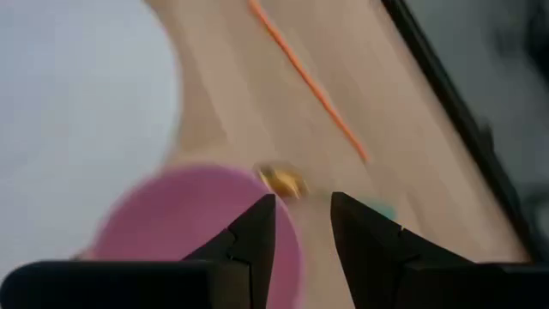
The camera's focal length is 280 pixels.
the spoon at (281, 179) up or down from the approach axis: down
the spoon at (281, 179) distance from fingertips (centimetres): 18.6
